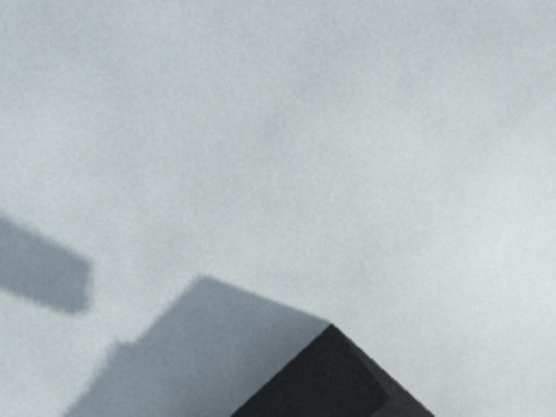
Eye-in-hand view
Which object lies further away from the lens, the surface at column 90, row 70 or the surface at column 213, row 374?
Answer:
The surface at column 213, row 374 lies farther out.
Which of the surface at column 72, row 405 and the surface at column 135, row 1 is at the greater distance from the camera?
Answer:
The surface at column 72, row 405 sits farther back.
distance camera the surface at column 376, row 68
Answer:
Approximately 17.1 cm.
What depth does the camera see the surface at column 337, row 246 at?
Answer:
Somewhere near 18.3 cm.
